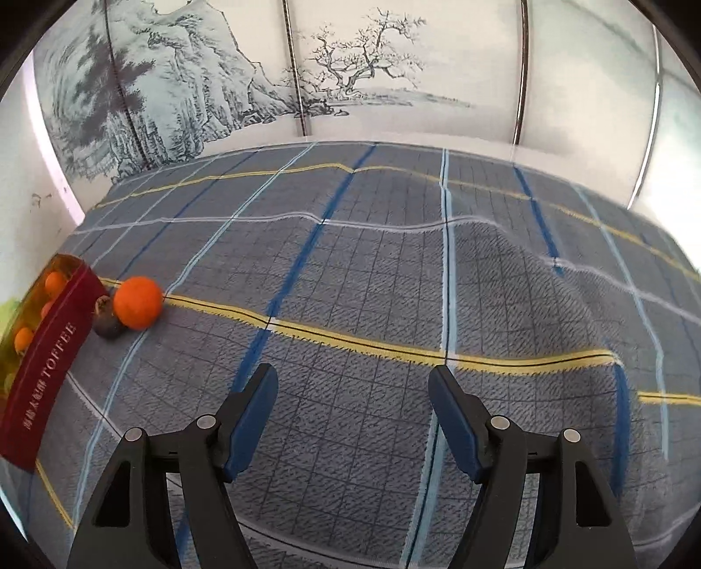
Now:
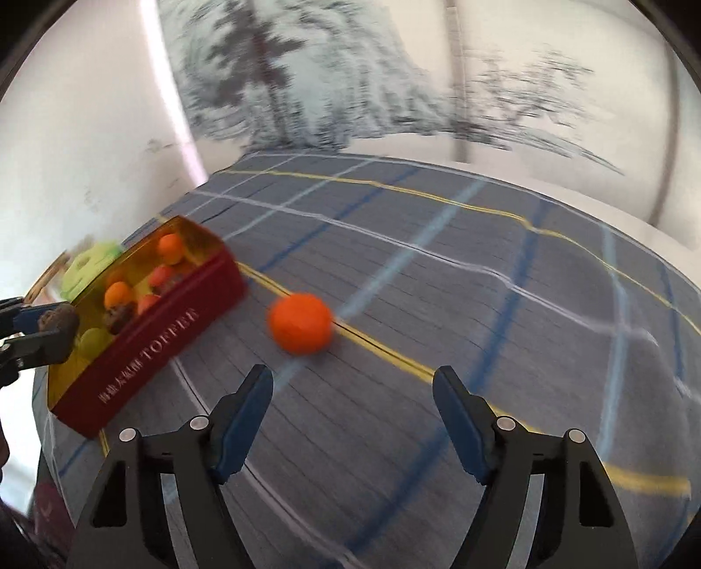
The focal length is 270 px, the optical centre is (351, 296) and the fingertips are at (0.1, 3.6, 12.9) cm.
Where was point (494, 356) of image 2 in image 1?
[293, 281]
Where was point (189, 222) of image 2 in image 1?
[65, 256]
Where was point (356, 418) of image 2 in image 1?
[181, 365]
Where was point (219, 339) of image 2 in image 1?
[92, 342]
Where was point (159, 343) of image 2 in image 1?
[53, 360]
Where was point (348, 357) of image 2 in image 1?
[175, 320]
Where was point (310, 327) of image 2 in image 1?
[143, 303]
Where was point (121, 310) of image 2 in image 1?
[26, 350]
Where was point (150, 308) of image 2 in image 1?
[37, 333]
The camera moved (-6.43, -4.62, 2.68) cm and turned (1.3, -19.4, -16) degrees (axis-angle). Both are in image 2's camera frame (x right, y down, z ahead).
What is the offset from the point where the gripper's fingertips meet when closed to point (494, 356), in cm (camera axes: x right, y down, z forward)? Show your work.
Match in image 1: (293, 281)
Lens distortion: too large to triangulate
Estimated depth ≈ 15.4 cm
Right of the camera ≈ 9.2 cm
Down from the camera ≈ 3.9 cm
From the fingertips = (right, down, depth) - fingertips = (9.2, 3.9, 15.4) - (0.1, 3.6, 12.9) = (9.1, 0.3, 2.5) cm
Between the fingers? no
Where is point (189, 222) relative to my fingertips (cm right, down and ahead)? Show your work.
Match in image 1: (65, 256)
Lens distortion: too large to triangulate
Estimated depth ≈ 26.6 cm
Right of the camera ≈ -19.0 cm
Down from the camera ≈ -8.7 cm
From the fingertips = (right, down, depth) - fingertips = (-19.0, -8.7, 26.6) - (0.1, 3.6, 12.9) = (-19.1, -12.3, 13.7) cm
Between the fingers? no
